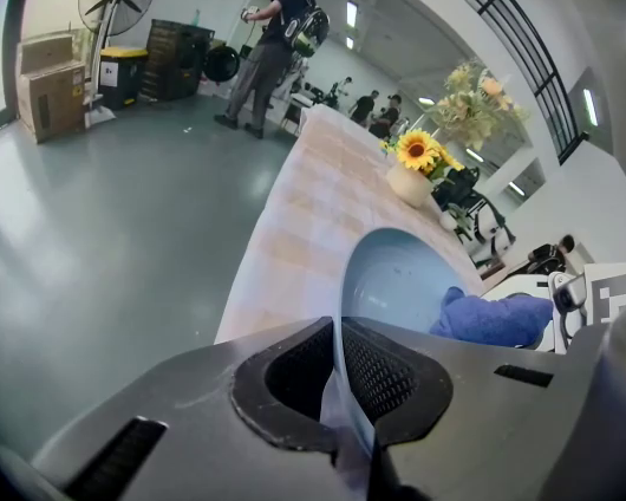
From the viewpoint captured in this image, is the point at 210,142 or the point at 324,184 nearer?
the point at 324,184

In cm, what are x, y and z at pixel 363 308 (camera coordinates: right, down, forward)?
(3.9, 4.8, 13.8)

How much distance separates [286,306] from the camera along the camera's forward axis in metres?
0.125

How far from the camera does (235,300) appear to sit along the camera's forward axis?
11.6cm

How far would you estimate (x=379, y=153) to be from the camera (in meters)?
0.586

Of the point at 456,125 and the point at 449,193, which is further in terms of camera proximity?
the point at 449,193

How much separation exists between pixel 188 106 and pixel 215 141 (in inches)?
30.03

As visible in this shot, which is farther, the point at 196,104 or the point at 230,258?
the point at 196,104

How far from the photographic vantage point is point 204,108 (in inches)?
60.99

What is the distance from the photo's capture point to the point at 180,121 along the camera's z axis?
124.5 centimetres

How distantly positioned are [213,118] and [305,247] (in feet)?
7.341

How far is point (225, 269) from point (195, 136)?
1284 mm

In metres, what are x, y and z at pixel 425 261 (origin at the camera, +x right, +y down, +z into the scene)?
(0.121, 0.014, 0.171)

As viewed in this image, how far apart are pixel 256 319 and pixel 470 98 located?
507 millimetres

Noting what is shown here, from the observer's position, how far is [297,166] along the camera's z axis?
0.237m

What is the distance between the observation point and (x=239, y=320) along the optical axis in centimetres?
11.1

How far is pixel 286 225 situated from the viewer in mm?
167

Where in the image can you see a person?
(274, 41)
